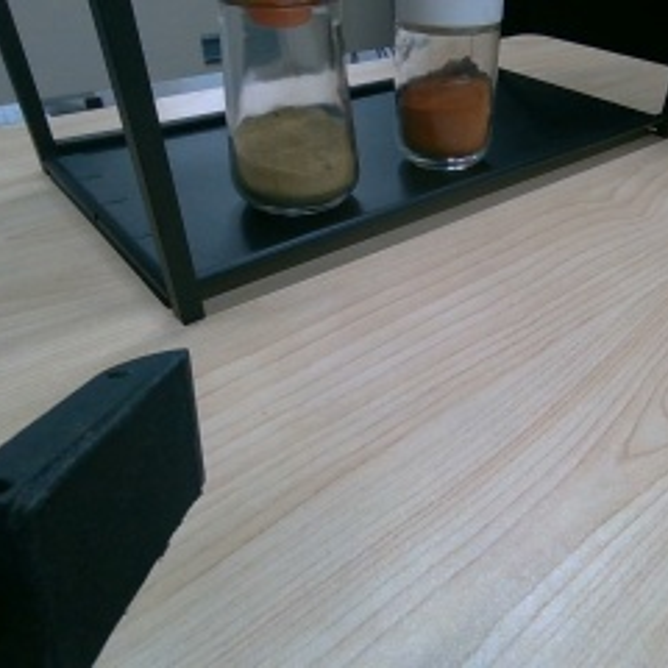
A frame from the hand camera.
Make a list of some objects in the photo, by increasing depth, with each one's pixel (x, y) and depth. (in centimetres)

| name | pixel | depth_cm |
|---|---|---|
| clear glass jar | [285, 79] | 27.1 |
| glass jar of red spice | [446, 51] | 33.3 |

